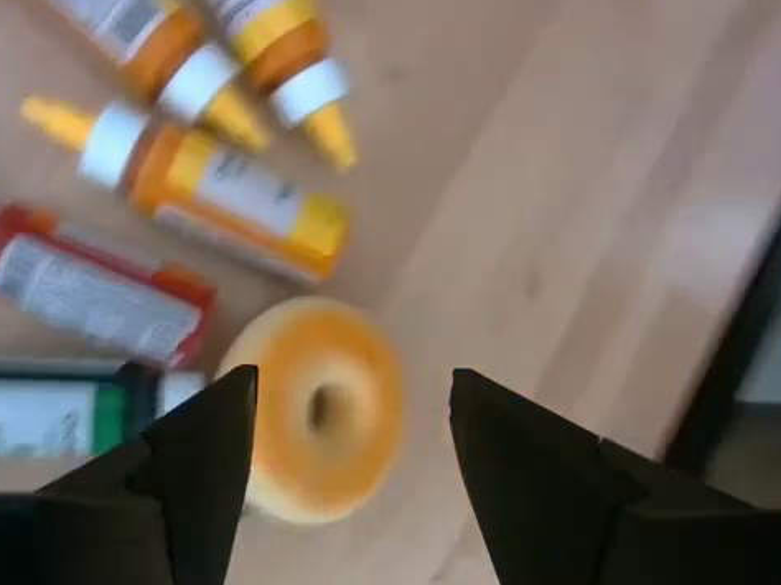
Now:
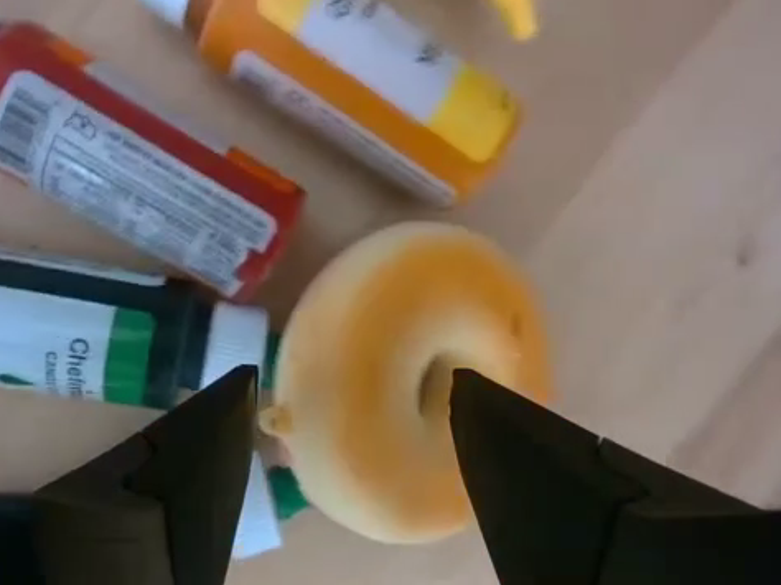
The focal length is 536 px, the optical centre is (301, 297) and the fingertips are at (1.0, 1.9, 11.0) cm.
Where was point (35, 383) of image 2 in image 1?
[40, 447]
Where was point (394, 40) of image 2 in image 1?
[259, 189]
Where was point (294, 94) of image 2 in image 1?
[200, 229]
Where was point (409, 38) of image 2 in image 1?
[269, 185]
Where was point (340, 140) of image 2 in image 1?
[235, 254]
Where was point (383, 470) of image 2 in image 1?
[292, 467]
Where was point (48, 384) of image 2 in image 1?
[49, 448]
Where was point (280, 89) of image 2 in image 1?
[190, 227]
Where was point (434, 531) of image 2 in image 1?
[342, 507]
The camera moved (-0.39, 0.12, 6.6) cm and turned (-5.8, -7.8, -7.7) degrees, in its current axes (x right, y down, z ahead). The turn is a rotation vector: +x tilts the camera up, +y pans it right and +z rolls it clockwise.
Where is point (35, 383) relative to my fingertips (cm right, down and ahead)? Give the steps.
Match in image 1: (40, 447)
Lens distortion: small
With the camera's turn undone = (40, 447) rotated by (5.8, 7.8, 7.7) degrees = (116, 355)
Shift in x = 116 − 35 = 81 px
Pixels from centre = 116 − 301 = -185 px
Depth = (focal length × move right − pixels from centre × move ahead) ÷ shift = (536 × (-0.39) − (-185) × 6.6) ÷ 81 = (-209.04 − (-1221)) ÷ 81 = 1011.96 ÷ 81 = 12.5 cm
Right of the camera = (x − centre x) × depth ÷ focal length = (35 − 301) × 12.5 ÷ 536 = -6.2 cm
Down from the camera = (y − centre y) × depth ÷ focal length = (383 − 297) × 12.5 ÷ 536 = 2.0 cm
Offset = (right, down, depth) − fingertips = (-6.2, 2.0, 12.5) − (1.0, 1.9, 11.0) = (-7.2, 0.1, 1.5) cm
Between the fingers? no
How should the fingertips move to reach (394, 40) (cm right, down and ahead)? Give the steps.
Match in image 1: (259, 189)
Lens distortion: small
With the camera's turn undone = (259, 189) rotated by (5.8, 7.8, 7.7) degrees = (351, 131)
Shift in y = 131 − 40 = 91 px
Pixels from centre = 131 − 297 = -166 px
Depth = (focal length × move down − pixels from centre × move ahead) ÷ shift = (536 × 0.12 − (-166) × 6.6) ÷ 91 = (64.32 − (-1095.6)) ÷ 91 = 1159.92 ÷ 91 = 12.7 cm
Right of the camera = (x − centre x) × depth ÷ focal length = (394 − 301) × 12.7 ÷ 536 = 2.2 cm
Down from the camera = (y − centre y) × depth ÷ focal length = (40 − 297) × 12.7 ÷ 536 = -6.1 cm
Offset = (right, down, depth) − fingertips = (2.2, -6.1, 12.7) − (1.0, 1.9, 11.0) = (1.2, -8.0, 1.7) cm
Between the fingers? no
